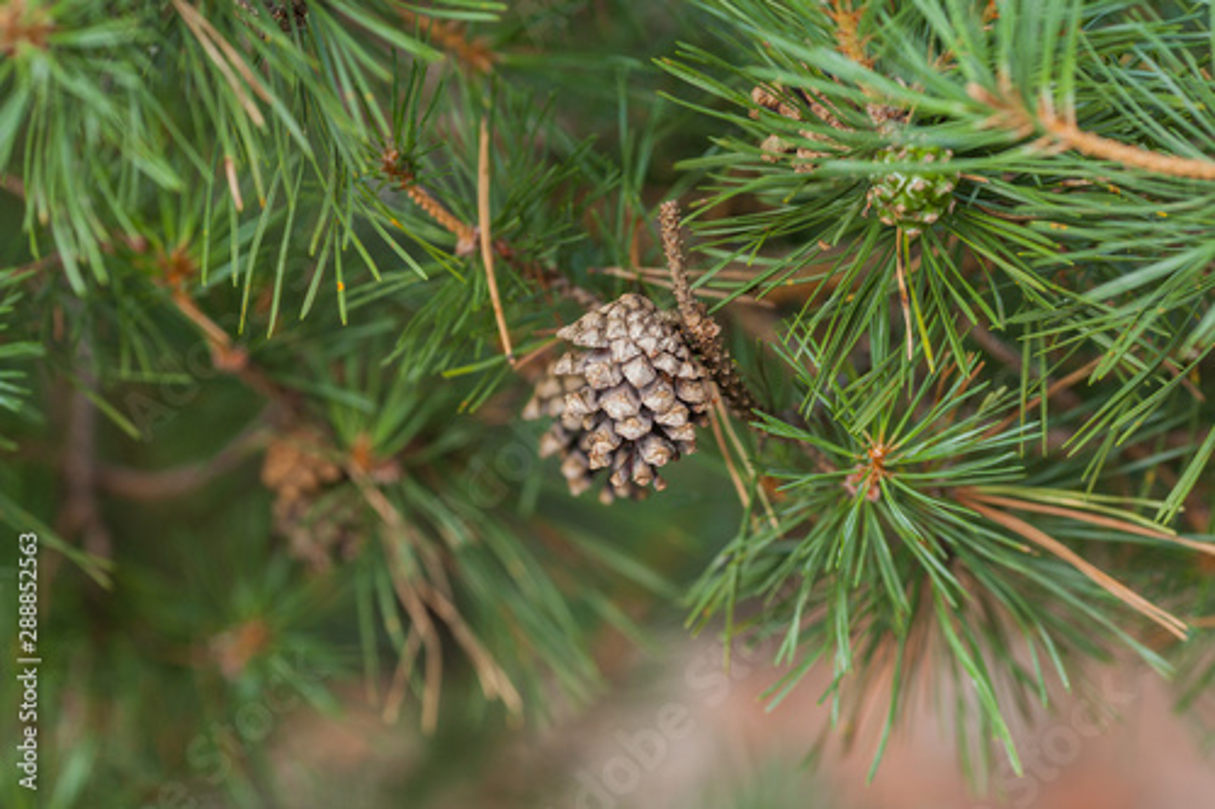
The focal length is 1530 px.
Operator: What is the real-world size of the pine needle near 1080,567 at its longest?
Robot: 0.056 meters
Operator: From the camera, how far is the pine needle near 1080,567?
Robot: 0.332 meters
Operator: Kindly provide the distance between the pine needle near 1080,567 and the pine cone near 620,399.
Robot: 0.111 meters
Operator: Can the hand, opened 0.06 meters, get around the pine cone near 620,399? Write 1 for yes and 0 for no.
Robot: 1
